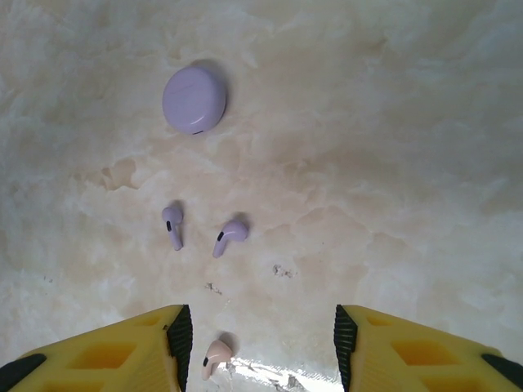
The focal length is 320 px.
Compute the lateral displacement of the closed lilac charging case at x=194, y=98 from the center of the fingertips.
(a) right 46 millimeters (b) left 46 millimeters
(b) left 46 millimeters
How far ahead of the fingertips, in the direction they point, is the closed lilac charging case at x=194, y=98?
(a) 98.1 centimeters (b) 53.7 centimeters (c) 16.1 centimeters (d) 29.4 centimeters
(c) 16.1 centimeters
